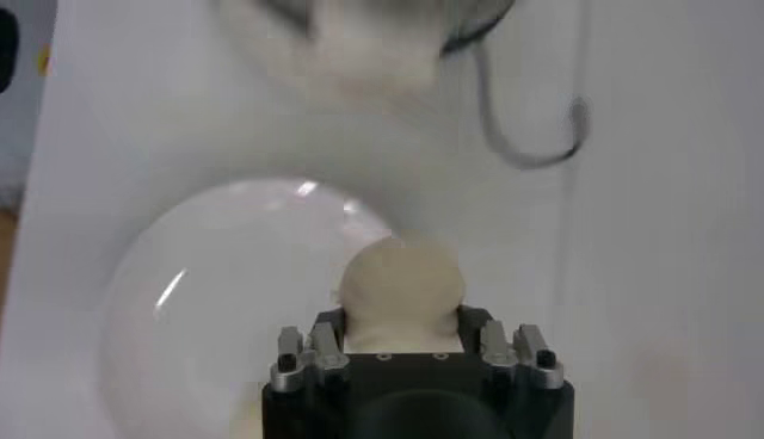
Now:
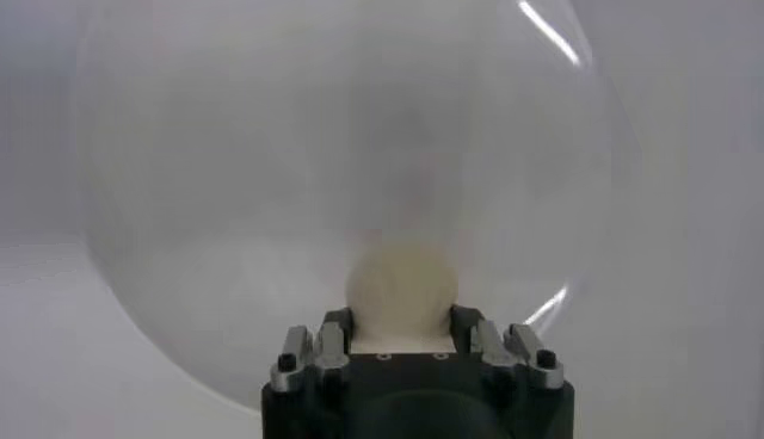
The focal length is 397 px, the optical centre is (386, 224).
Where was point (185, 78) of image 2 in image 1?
[144, 297]
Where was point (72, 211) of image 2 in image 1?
[55, 366]
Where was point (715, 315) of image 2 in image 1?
out of view
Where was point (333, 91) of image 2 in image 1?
[227, 309]
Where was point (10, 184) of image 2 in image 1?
[23, 348]
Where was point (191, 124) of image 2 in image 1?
[141, 322]
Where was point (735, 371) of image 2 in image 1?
out of view
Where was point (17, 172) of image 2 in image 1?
[30, 342]
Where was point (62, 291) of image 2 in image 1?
[32, 414]
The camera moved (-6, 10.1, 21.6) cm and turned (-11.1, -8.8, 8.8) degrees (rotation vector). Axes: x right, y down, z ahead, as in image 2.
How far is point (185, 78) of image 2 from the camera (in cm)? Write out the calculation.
In image 1: (144, 297)
Lens distortion: small
With the camera's turn undone = (144, 297) rotated by (11.1, 8.8, -8.8) degrees = (232, 245)
Shift in y = 245 - 78 = 167 px
Pixels from centre = 245 - 224 = 21 px
Depth = (focal length · move down - pixels from centre · move ahead) / shift = (397 · 10.1 - 21 · 21.6) / 167 = (4009.7 - 453.6) / 167 = 3556.1 / 167 = 21.3 cm
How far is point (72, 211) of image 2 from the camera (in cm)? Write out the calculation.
In image 1: (55, 366)
Lens distortion: small
With the camera's turn undone = (55, 366) rotated by (11.1, 8.8, -8.8) degrees = (177, 311)
Shift in x = 177 - 72 = 105 px
Pixels from centre = 177 - 386 = -209 px
Depth = (focal length · move right - pixels from centre · move ahead) / shift = (397 · (-6) - (-209) · 21.6) / 105 = (-2382 - (-4514.4)) / 105 = 2132.4 / 105 = 20.3 cm
